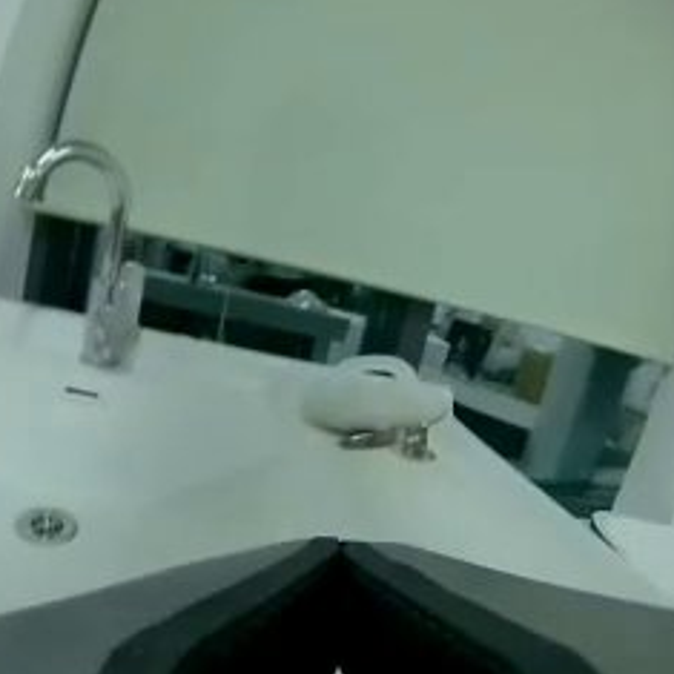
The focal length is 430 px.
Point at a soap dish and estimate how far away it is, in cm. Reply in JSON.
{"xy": [371, 405], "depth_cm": 52.0}
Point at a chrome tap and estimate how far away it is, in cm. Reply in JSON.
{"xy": [113, 314], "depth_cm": 47.1}
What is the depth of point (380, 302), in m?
1.055
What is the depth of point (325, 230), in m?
0.789
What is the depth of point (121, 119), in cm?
68.7
